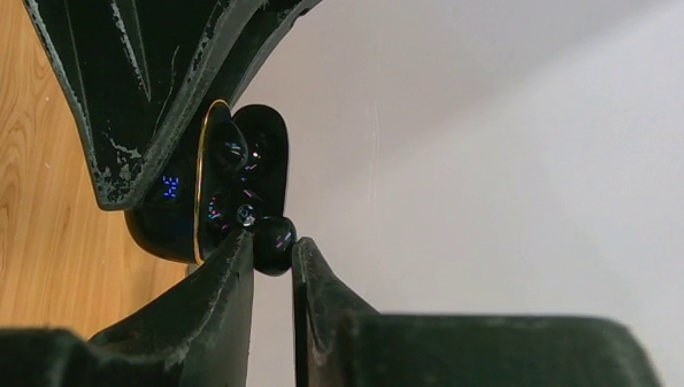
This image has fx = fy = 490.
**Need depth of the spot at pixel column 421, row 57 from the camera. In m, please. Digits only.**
0.672

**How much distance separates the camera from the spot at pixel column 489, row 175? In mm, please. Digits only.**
618

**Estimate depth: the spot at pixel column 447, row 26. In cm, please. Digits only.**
66.8

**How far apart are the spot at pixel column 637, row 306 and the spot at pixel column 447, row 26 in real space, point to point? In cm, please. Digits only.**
39.7

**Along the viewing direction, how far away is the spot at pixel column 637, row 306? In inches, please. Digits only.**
21.6

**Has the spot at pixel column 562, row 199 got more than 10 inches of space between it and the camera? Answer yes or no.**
Yes

